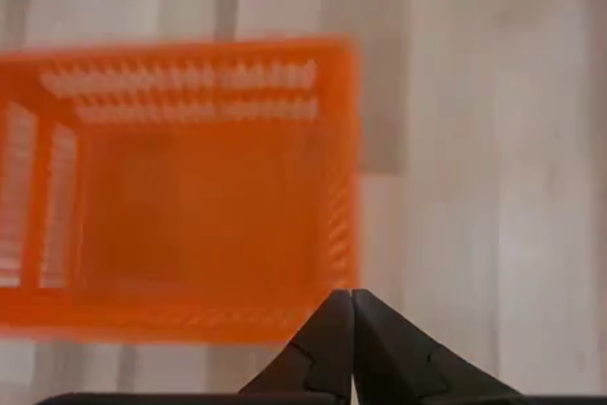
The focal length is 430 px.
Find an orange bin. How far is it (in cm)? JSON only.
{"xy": [155, 223], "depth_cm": 21.2}
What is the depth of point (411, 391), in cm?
6.1
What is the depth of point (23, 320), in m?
0.171
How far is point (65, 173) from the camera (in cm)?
21.6
